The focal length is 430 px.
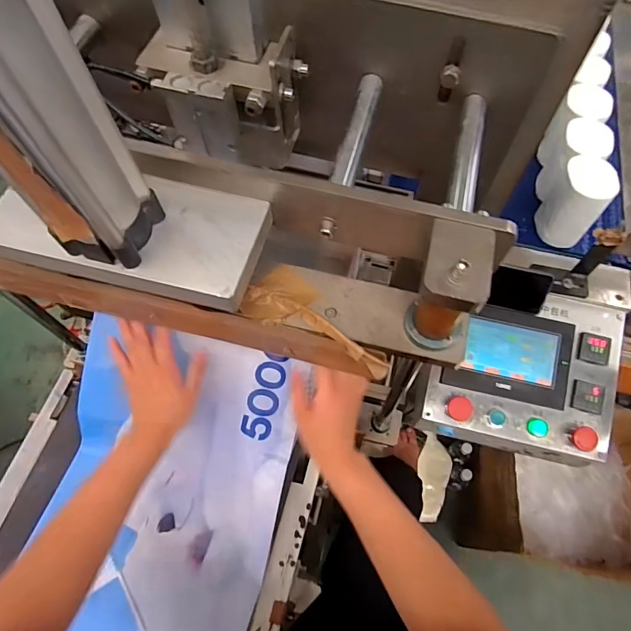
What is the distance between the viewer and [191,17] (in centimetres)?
41.6

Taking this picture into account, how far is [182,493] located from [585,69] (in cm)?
102.7

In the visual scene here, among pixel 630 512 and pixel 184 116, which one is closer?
pixel 184 116

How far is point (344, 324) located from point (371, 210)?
107mm

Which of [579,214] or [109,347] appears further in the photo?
[579,214]

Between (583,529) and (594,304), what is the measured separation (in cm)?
85.5

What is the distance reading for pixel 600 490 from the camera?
3.982 ft

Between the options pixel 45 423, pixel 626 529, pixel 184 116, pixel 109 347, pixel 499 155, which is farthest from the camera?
pixel 626 529

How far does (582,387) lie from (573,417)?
5.2 centimetres

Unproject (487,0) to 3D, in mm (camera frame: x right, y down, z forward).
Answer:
(158, -284, 385)

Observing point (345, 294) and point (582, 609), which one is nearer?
point (345, 294)

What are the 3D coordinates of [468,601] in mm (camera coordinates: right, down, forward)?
(143, 266, 382)

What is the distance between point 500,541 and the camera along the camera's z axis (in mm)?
1007

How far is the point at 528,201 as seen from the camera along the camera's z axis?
2.670 ft

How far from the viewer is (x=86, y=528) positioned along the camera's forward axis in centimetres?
42.5

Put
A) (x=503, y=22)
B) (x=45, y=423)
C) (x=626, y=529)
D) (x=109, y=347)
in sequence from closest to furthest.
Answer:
1. (x=503, y=22)
2. (x=109, y=347)
3. (x=45, y=423)
4. (x=626, y=529)

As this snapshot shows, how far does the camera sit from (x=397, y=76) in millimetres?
464

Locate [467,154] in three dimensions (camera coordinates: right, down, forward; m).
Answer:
(0.151, -0.157, 0.415)

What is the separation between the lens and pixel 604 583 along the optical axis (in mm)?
1152

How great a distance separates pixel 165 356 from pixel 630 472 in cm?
135.8

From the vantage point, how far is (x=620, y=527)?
116.3cm

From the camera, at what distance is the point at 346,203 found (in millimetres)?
389

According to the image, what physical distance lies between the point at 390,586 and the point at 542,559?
3.249 ft
